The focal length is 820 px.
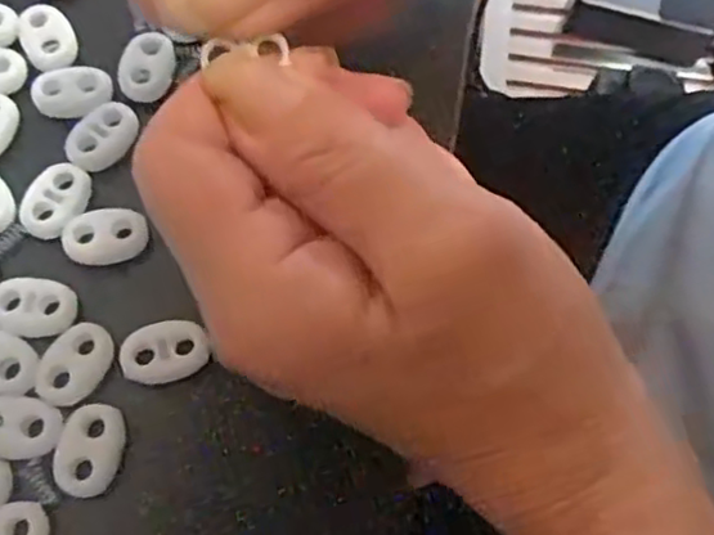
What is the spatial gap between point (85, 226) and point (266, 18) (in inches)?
3.50

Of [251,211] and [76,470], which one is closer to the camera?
[251,211]

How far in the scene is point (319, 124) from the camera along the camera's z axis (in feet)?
0.512

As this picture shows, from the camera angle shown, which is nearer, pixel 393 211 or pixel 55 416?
pixel 393 211

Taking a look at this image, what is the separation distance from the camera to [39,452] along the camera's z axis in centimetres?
20.1

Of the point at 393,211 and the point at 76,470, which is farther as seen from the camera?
the point at 76,470

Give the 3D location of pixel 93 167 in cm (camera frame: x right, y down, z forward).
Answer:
(-7.5, -2.8, 23.2)

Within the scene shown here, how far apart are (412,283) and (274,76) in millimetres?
52

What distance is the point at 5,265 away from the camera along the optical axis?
8.76 inches

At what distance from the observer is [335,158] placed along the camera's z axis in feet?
0.495

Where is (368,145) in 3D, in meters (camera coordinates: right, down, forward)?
(0.002, -0.022, 0.152)

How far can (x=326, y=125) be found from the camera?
0.156 meters

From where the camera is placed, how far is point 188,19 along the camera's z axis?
162mm

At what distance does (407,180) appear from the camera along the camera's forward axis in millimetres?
150

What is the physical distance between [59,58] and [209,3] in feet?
0.329

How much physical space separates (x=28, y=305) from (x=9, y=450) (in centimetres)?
3.7

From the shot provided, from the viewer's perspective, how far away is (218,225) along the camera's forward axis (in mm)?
155

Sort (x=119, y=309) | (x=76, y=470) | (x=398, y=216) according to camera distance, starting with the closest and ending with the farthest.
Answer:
(x=398, y=216) → (x=76, y=470) → (x=119, y=309)

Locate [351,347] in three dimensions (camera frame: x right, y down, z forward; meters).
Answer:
(-0.001, 0.015, 0.150)

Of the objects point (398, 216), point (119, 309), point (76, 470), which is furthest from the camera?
point (119, 309)

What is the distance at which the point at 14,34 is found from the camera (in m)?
0.247

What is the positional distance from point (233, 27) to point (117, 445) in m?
0.106

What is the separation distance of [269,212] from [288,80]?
0.028m
